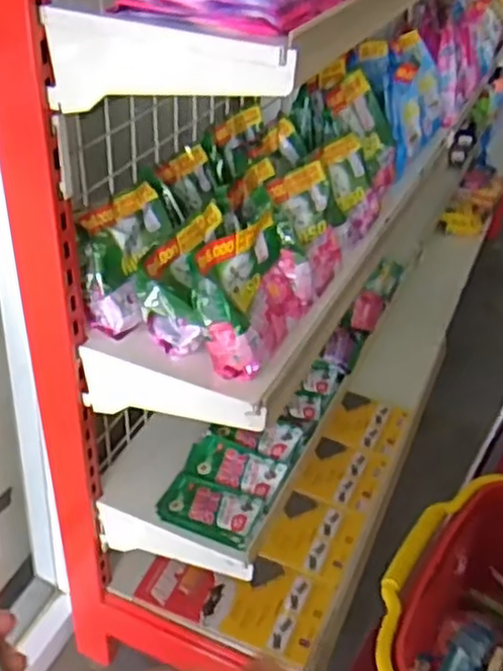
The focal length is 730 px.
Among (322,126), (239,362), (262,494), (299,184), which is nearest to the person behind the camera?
(239,362)

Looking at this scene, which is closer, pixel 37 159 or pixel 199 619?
pixel 37 159

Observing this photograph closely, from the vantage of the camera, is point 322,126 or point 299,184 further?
point 322,126

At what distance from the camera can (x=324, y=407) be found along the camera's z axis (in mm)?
1138

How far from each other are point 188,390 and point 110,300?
0.13 m

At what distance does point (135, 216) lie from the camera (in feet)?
2.76

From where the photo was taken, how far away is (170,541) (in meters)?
0.95

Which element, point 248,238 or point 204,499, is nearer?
point 248,238

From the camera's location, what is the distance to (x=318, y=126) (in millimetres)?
1094

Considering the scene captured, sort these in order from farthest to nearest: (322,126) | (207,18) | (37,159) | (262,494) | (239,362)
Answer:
(322,126) > (262,494) > (239,362) > (37,159) > (207,18)

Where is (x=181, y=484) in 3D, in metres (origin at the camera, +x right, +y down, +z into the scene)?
(-0.095, 0.202, 0.982)

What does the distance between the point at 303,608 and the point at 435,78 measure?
963 mm

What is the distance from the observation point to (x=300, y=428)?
41.84 inches

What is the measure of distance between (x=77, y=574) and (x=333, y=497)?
0.44m

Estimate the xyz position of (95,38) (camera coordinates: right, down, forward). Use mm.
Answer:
(-129, -245, 600)

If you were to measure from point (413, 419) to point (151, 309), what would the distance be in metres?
0.82

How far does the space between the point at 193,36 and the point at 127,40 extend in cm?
5.9

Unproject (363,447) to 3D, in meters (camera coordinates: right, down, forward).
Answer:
(0.208, 0.208, 1.358)

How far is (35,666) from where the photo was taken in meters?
1.15

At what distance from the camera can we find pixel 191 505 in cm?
95.6

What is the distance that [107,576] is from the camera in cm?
106.8

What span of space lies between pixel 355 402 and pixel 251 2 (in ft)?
3.25

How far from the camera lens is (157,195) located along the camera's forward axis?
0.87 m
